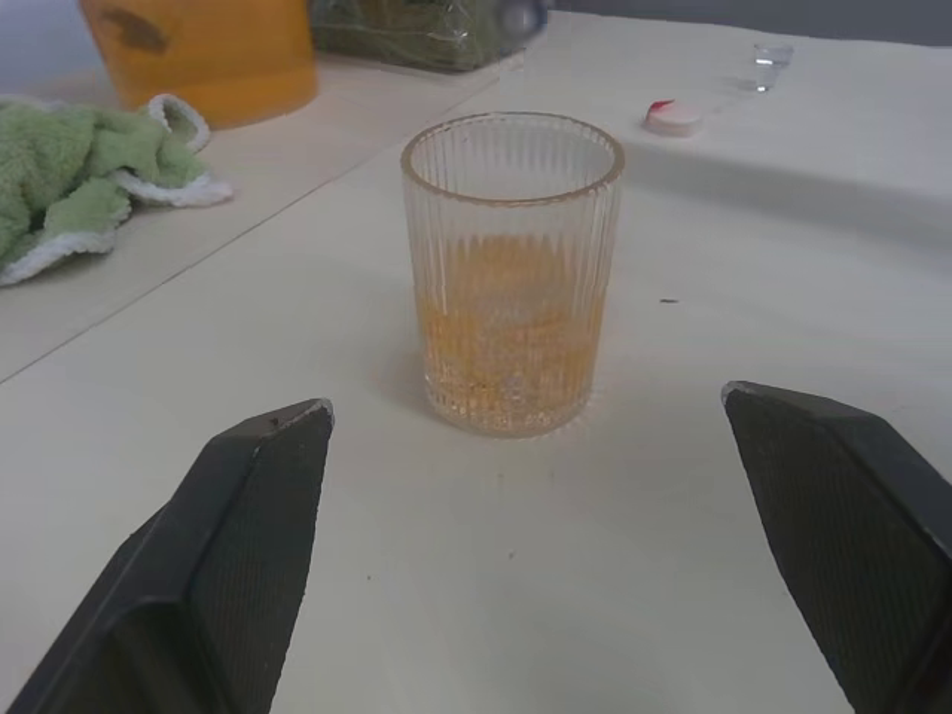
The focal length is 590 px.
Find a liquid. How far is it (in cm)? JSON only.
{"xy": [510, 326], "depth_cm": 18.7}
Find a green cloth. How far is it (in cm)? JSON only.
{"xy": [78, 164], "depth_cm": 31.2}
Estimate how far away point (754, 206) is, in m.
0.33
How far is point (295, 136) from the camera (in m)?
0.44
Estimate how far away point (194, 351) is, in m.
0.25
